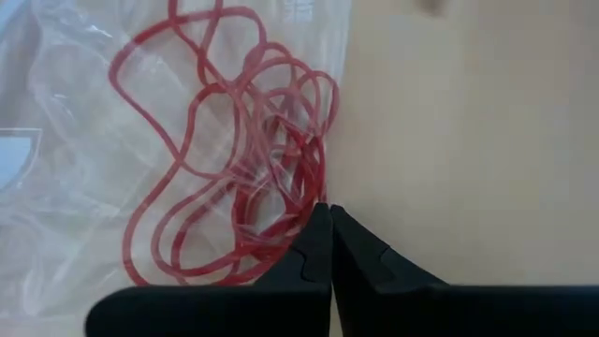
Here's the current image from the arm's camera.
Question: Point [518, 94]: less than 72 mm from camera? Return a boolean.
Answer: False

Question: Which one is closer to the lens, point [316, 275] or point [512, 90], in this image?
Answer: point [316, 275]

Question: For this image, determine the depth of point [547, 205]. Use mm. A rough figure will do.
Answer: 111

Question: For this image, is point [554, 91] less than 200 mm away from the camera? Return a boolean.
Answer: True

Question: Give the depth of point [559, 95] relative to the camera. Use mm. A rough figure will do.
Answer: 115

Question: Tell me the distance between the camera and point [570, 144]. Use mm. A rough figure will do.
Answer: 113

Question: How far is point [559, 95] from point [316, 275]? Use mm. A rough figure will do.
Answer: 121

